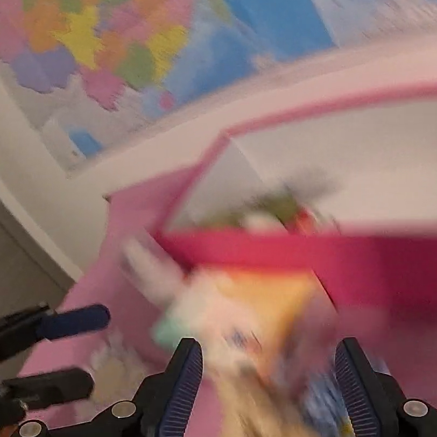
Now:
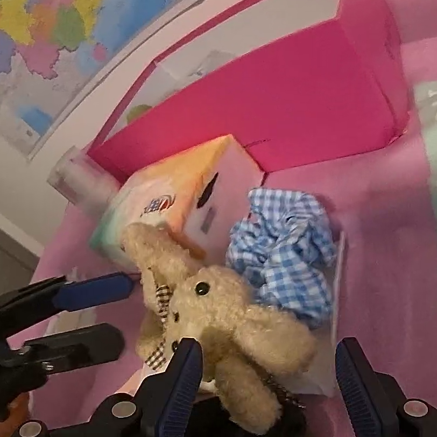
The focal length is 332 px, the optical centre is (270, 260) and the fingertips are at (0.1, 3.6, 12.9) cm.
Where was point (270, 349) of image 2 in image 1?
out of view
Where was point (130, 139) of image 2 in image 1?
[208, 244]
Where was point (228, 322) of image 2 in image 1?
out of view
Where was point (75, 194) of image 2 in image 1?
[139, 279]
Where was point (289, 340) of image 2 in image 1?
out of view
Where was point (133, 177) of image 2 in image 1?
[203, 276]
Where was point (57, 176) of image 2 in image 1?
[122, 257]
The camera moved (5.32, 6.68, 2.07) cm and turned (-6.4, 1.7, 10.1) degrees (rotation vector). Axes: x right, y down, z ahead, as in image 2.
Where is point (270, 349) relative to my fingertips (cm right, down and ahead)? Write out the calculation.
In image 1: out of view, so can't triangulate
Depth ≈ 11.6 cm
Right of the camera = (x - centre x) · depth / focal length = (270 - 270) · 11.6 / 332 = 0.0 cm
Down from the camera = (y - centre y) · depth / focal length = (349 - 260) · 11.6 / 332 = 3.1 cm
Offset = (right, down, depth) - fingertips = (0.0, 3.1, 11.6) - (0.1, 3.6, 12.9) = (-0.1, -0.5, -1.3) cm
Between the fingers? yes
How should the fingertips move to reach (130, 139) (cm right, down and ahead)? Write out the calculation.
In image 1: (208, 244)
Lens distortion: too large to triangulate
Depth ≈ 24.5 cm
Right of the camera ≈ -11.6 cm
Down from the camera ≈ -10.1 cm
Offset = (right, down, depth) - fingertips = (-11.6, -10.1, 24.5) - (0.1, 3.6, 12.9) = (-11.7, -13.7, 11.6) cm
Between the fingers? no
